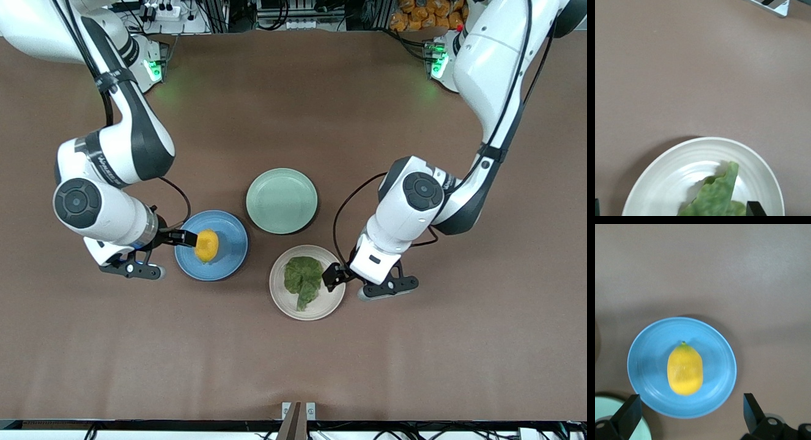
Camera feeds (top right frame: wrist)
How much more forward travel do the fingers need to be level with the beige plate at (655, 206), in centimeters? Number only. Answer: 10.4
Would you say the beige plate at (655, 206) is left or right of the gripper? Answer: left
